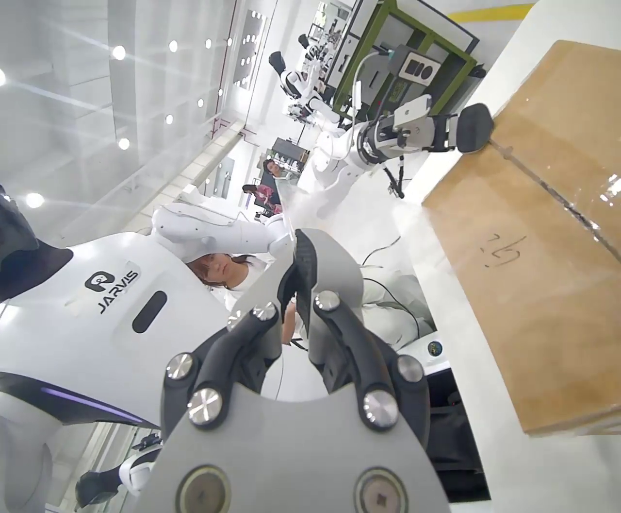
Query: what's the real distance point column 87, row 29 to point column 375, row 230
Result: 15.9 feet
Query: What is the depth value of point column 501, row 372?
Result: 0.6 feet
Query: the depth at point column 184, row 118?
Result: 17.5 feet
Query: Could you estimate how far point column 126, row 252 is from the camera?
Result: 1.2 feet
